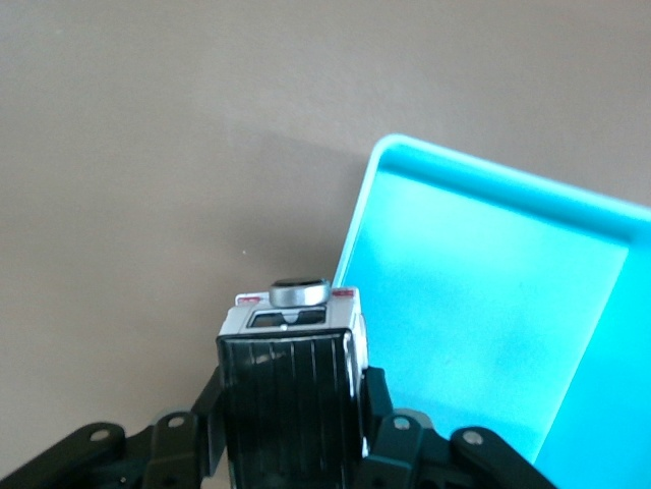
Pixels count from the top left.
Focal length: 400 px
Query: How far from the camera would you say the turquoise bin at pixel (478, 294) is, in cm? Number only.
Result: 33.8
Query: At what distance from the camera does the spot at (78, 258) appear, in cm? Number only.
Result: 35.5
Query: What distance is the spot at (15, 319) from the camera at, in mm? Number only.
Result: 369
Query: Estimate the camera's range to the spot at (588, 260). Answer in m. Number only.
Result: 0.327
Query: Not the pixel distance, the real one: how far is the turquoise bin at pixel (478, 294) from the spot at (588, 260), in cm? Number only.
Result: 9.4
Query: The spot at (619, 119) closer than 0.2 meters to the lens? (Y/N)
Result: N.
